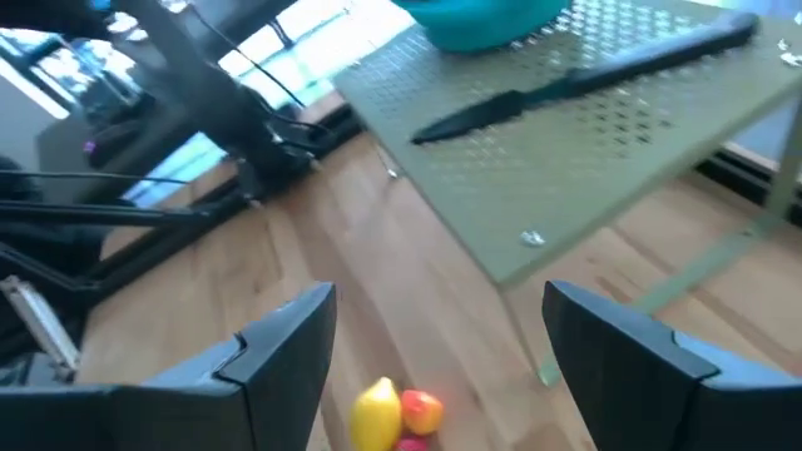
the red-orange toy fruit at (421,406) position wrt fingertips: 1 mm left / 181 mm down / 143 mm forward.
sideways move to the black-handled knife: 174 mm right.
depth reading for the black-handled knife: 232 mm.
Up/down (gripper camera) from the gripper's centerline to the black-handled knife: Up.
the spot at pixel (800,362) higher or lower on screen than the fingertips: Lower.
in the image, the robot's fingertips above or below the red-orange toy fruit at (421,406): Above.
